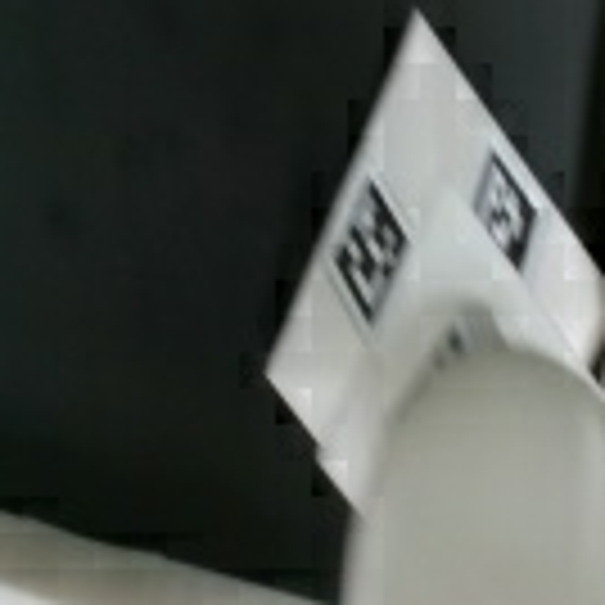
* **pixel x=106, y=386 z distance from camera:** 26 cm
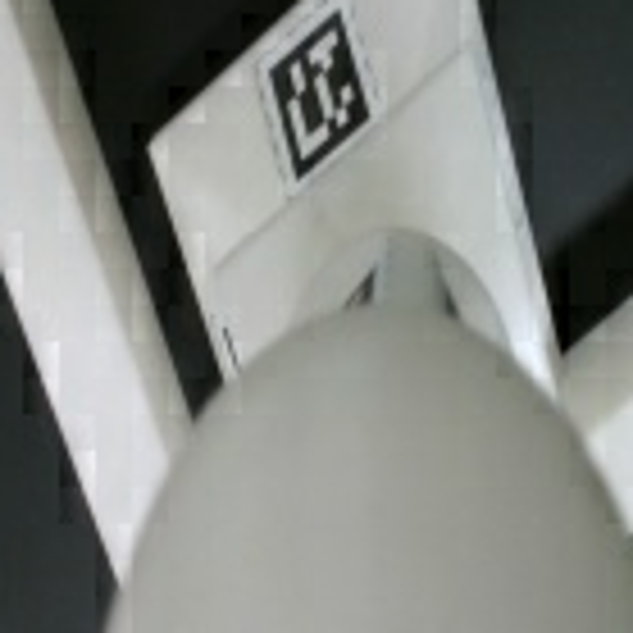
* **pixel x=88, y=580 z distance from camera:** 21 cm
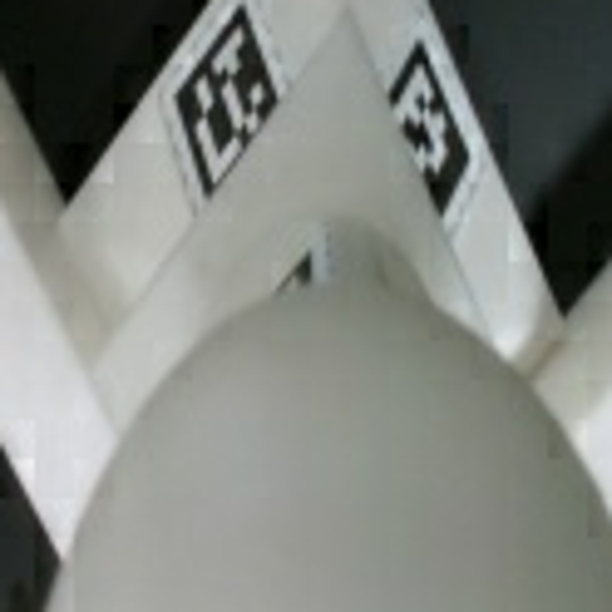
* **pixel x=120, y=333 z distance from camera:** 13 cm
